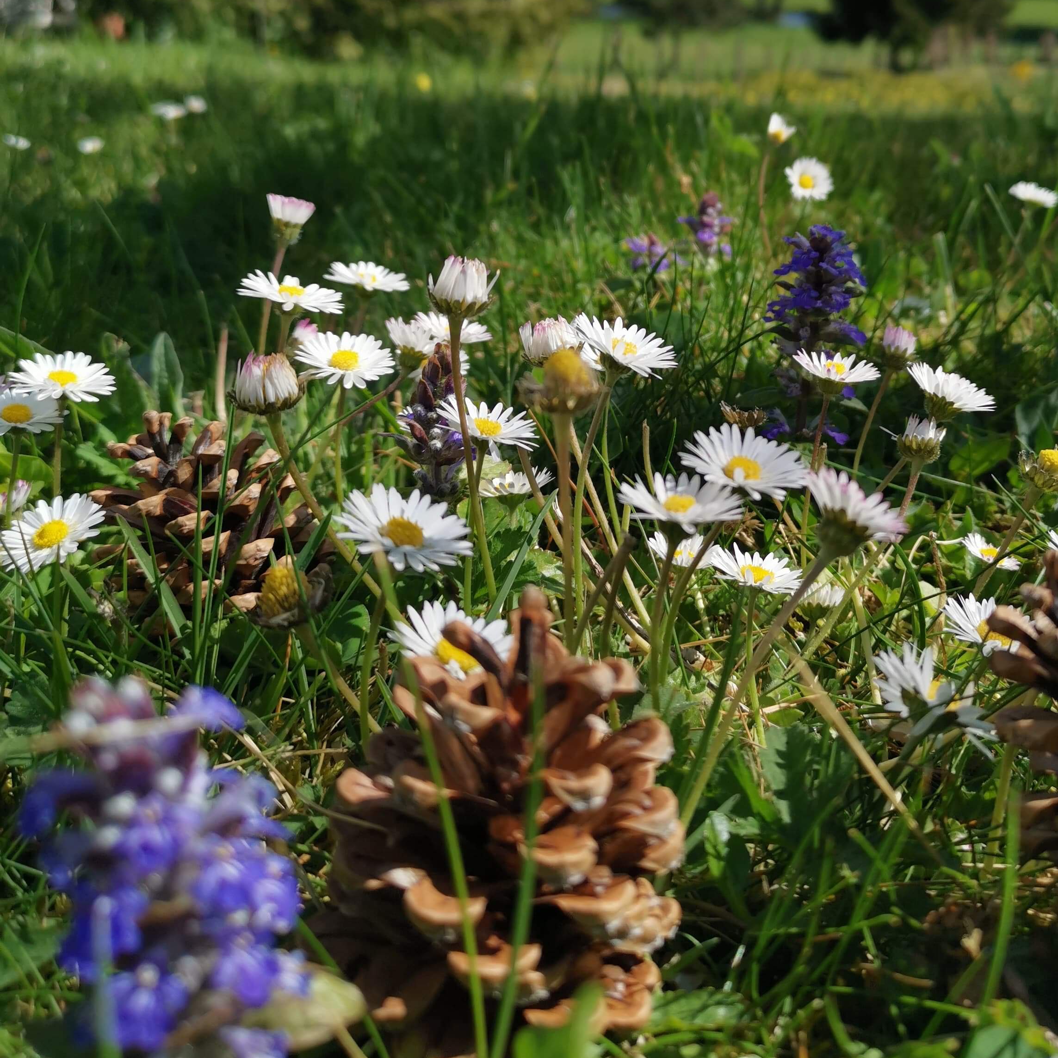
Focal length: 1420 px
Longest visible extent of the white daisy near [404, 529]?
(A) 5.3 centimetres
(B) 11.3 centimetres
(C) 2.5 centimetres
C

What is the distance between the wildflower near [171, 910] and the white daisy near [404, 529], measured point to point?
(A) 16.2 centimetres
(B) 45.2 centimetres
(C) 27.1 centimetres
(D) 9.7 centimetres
D

